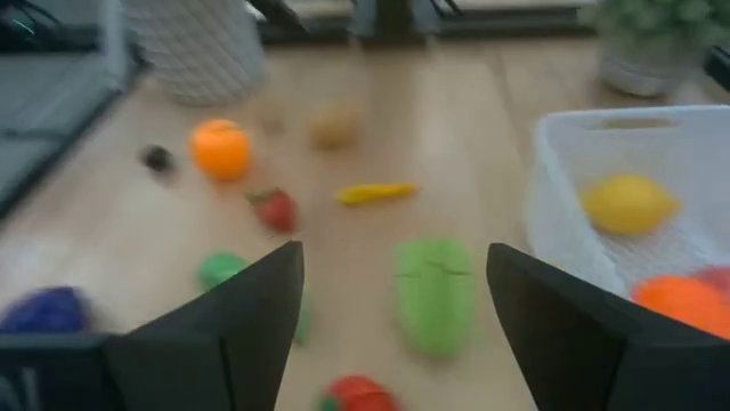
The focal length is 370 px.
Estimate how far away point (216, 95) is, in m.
0.437
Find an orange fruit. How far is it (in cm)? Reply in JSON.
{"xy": [221, 142], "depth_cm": 32.9}
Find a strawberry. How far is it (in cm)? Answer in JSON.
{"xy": [275, 206], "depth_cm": 29.5}
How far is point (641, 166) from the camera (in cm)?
27.6
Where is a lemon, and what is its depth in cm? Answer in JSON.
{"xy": [630, 204], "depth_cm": 25.7}
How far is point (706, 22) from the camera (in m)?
0.322
